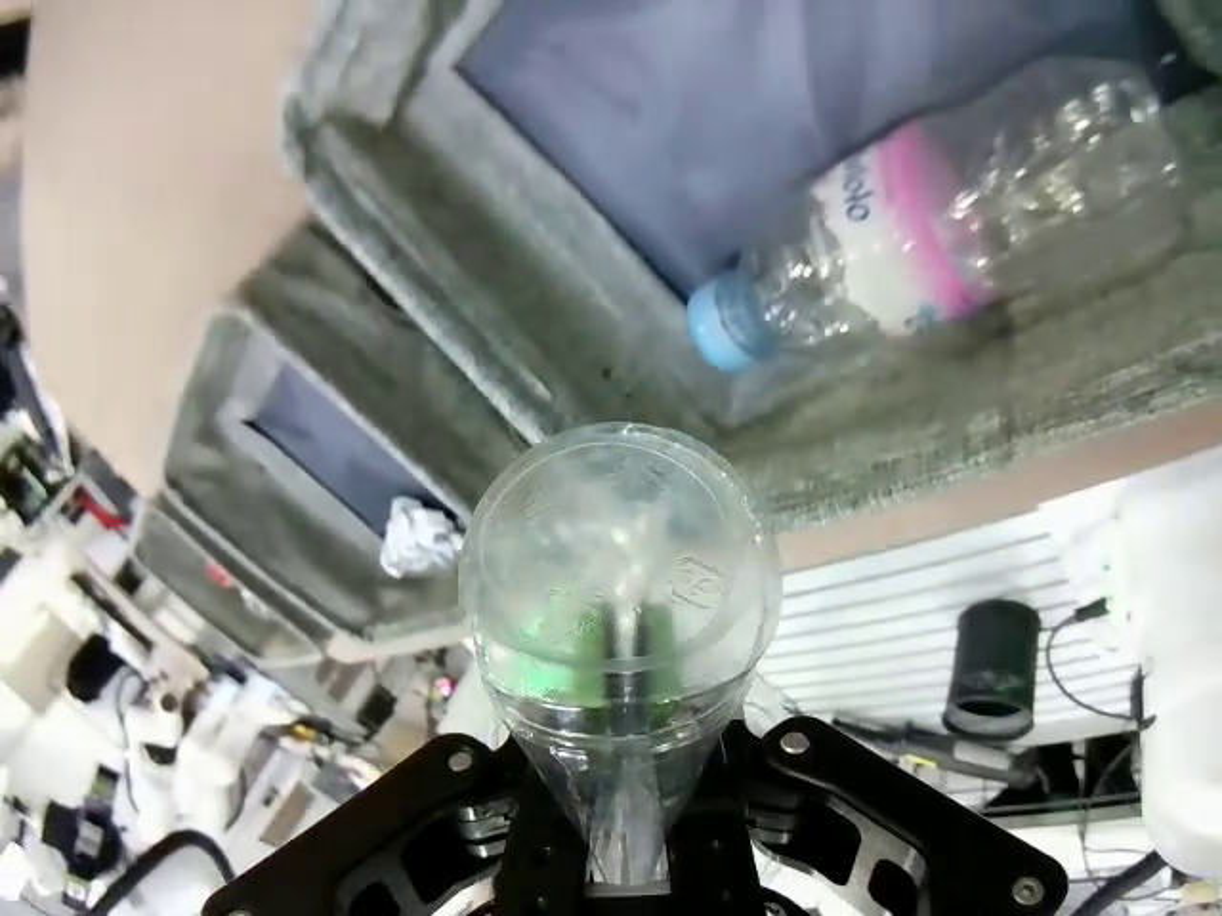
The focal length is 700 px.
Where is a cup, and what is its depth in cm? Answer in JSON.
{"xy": [621, 575], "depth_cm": 9.4}
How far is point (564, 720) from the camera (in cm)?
8.9
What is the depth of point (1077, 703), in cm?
57.1
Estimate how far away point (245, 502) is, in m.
0.502
